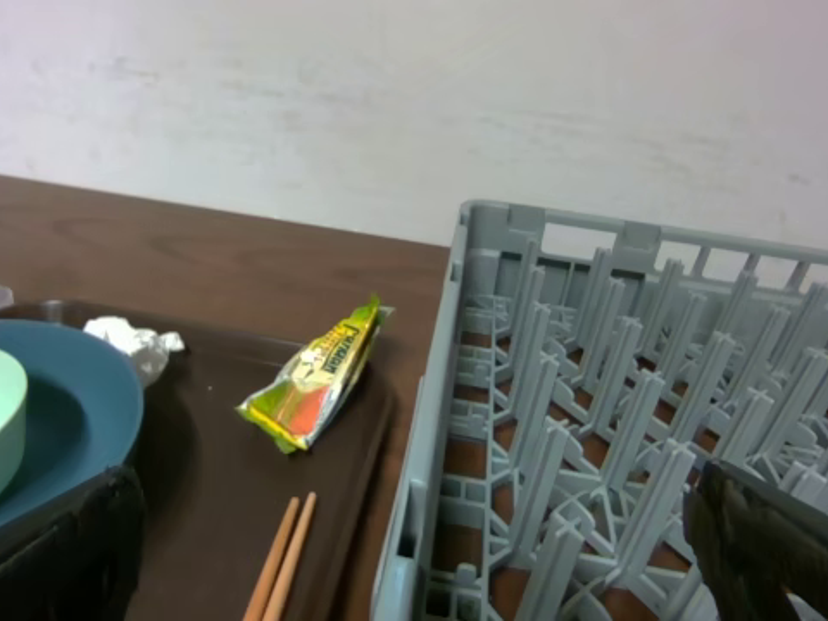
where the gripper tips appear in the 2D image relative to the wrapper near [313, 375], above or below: Below
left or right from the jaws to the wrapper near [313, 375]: Left
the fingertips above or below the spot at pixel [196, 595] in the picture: Above
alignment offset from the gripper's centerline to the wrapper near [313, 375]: Left by 0.06 meters and down by 0.12 meters
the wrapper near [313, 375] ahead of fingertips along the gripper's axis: 0.25 meters
